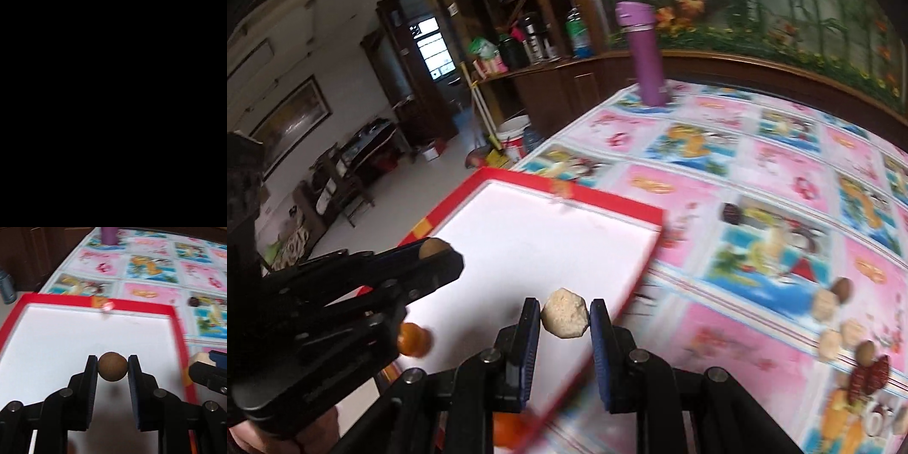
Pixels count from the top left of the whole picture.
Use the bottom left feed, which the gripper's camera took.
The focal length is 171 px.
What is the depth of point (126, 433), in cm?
15.2
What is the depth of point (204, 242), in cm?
54.5
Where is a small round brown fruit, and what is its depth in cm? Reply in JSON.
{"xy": [112, 366], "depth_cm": 10.8}
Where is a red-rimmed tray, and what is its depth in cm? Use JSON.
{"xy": [178, 326], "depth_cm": 23.9}
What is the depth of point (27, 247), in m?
1.24
